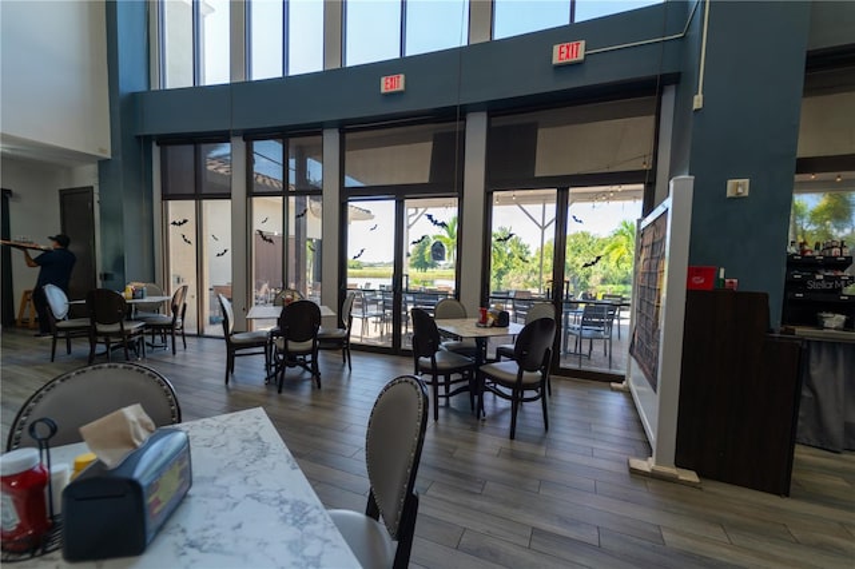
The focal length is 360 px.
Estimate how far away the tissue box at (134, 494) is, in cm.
67.7
